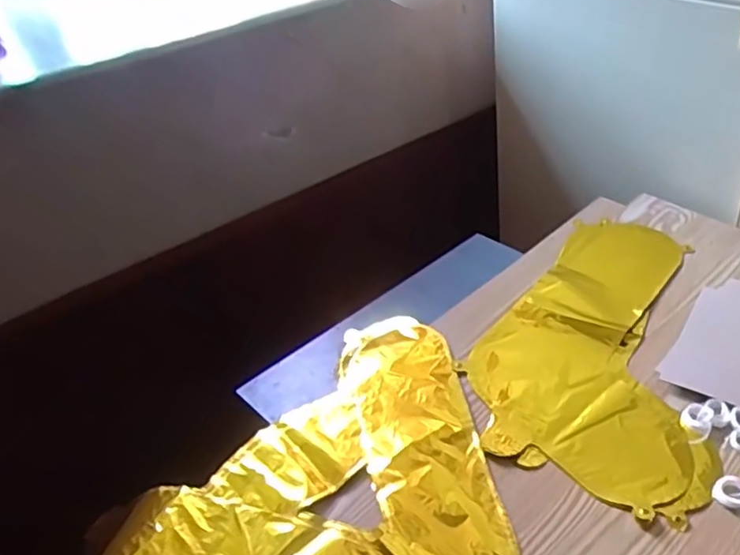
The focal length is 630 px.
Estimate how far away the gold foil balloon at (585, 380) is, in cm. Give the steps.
Opposite edges: (637, 224), (637, 520)
Actual size ≈ 31.4 cm
Size in the image = 520 − 224 = 296 px
Distance = focal length × actual size / size in the image = 630 × 31.4 / 296 = 66.8 cm
